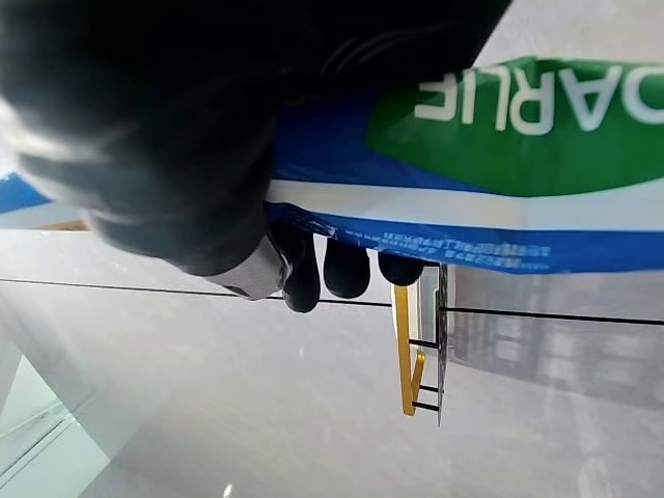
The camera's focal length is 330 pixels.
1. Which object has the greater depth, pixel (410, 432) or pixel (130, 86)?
pixel (410, 432)
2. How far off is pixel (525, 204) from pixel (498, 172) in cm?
1.0 centimetres
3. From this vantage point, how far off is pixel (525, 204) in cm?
7.5 centimetres
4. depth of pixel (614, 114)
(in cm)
6.2 centimetres
